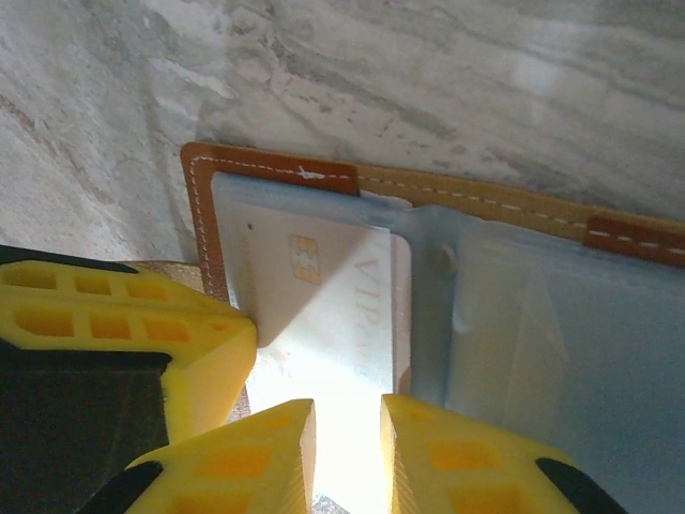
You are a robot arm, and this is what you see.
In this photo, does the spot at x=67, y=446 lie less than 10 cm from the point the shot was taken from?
yes

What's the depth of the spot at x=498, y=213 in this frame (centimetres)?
7.2 cm

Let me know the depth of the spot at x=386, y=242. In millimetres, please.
79 mm

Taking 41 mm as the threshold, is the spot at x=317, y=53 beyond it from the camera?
yes

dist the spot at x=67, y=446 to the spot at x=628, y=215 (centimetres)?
10.4 cm

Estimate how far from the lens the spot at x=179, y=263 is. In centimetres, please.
14.2 cm

